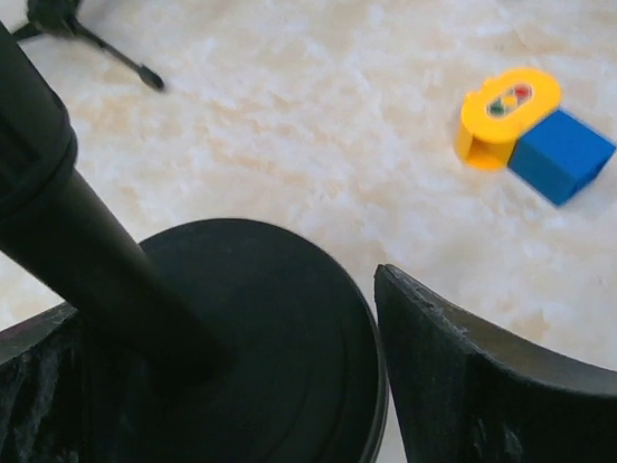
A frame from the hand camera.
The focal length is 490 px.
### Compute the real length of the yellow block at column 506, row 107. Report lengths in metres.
Estimated 0.068 m.

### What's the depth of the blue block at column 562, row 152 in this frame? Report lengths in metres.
The blue block at column 562, row 152 sits about 0.260 m away.

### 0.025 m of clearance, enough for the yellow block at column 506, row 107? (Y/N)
N

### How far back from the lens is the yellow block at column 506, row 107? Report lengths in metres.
Close to 0.281 m.

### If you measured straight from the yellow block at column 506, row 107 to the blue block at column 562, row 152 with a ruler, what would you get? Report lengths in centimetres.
The distance is about 4.1 cm.

